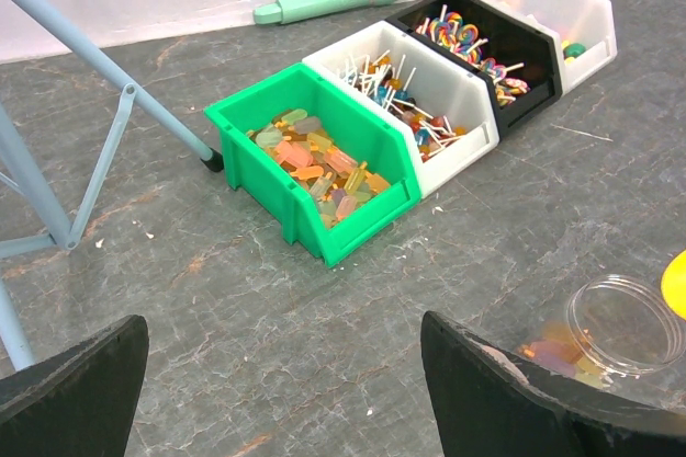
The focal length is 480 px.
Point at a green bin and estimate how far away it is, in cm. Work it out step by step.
Location: (295, 88)
Endpoints: (244, 89), (383, 226)
Size in the image = sqrt((383 - 244)^2 + (226 - 89)^2) = 195 px
Real size ≈ 18.5 cm
Distance from the camera = focal length * real size / size in the image = 480 * 18.5 / 195 = 45.5 cm
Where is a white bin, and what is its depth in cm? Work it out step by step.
Location: (447, 90)
Endpoints: (358, 31), (473, 161)
Size in the image = sqrt((473 - 358)^2 + (161 - 31)^2) = 174 px
Real size ≈ 18.7 cm
Distance from the camera = focal length * real size / size in the image = 480 * 18.7 / 174 = 51.6 cm
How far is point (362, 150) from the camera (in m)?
0.47
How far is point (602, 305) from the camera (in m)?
0.41
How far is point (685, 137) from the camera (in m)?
0.54
